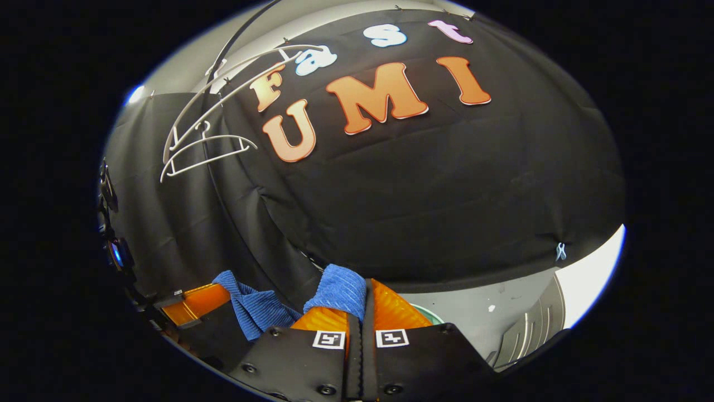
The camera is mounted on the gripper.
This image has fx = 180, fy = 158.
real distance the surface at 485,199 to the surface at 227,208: 1.37 m
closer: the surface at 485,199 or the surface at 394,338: the surface at 394,338
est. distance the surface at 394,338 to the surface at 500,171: 0.86 m
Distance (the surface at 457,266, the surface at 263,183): 1.28 m
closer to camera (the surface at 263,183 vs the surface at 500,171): the surface at 500,171
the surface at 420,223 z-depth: 0.82 m
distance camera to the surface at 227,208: 0.85 m
